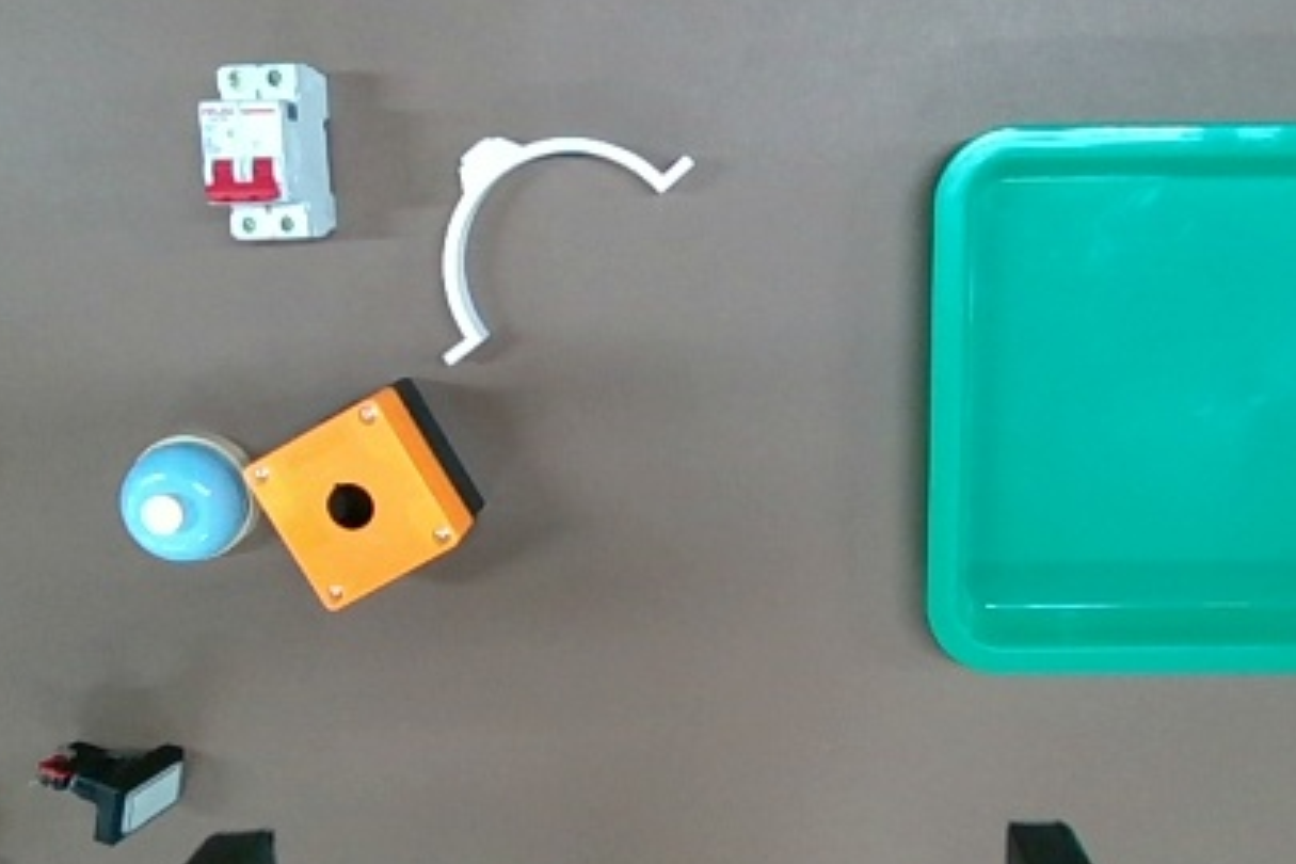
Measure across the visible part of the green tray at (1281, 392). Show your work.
Actual span ≈ 26.2 cm
Opposite edges: (1294, 126), (1294, 670)
Span in the image = 670 - 126 = 544 px
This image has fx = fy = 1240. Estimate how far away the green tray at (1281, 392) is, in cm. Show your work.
Depth = focal length × actual span / span in the image = 1240 × 26.2 / 544 = 59.7 cm
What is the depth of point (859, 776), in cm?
64.8
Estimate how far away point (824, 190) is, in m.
0.594
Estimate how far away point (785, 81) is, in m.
0.585
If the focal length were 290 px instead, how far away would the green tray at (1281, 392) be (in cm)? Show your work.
Depth = focal length × actual span / span in the image = 290 × 26.2 / 544 = 14.0 cm
